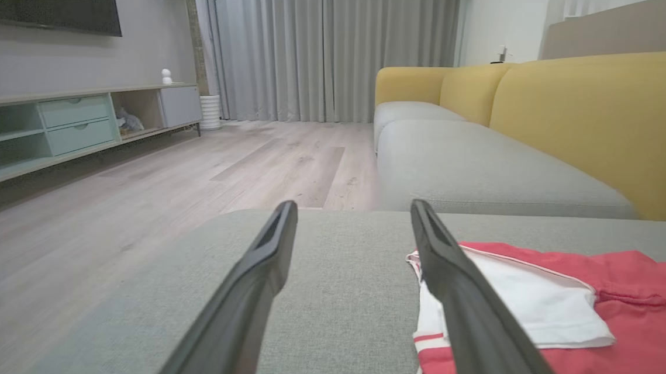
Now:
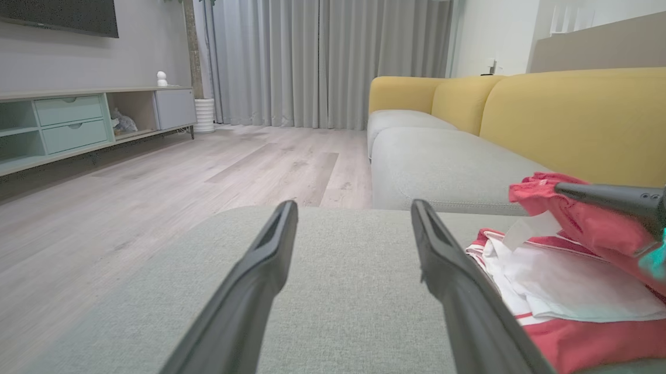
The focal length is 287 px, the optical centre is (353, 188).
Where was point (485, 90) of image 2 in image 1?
[494, 79]
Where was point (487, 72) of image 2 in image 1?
[497, 59]
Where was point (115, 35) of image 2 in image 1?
[118, 34]
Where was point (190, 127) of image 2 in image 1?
[196, 124]
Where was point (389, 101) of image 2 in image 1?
[396, 92]
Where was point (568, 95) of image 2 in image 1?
[584, 83]
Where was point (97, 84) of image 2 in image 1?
[102, 84]
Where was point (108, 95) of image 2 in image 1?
[113, 95]
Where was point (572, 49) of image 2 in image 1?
[587, 33]
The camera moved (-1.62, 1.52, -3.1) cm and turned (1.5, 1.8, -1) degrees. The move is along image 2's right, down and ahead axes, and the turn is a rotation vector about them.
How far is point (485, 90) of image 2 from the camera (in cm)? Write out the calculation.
Same point in image 1: (494, 79)
Lens distortion: small
Without the rotation = (494, 79) rotated by (-1.5, -1.8, 1) degrees = (483, 91)
Disparity in x = 483 − 485 = -2 px, too small to triangulate
Estimated depth ≈ 162.5 cm
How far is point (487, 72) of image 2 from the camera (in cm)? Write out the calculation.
Same point in image 1: (497, 59)
Lens distortion: small
Without the rotation = (497, 59) rotated by (-1.5, -1.8, 1) degrees = (486, 72)
Disparity in x = 486 − 487 = -1 px, too small to triangulate
Estimated depth ≈ 228.5 cm
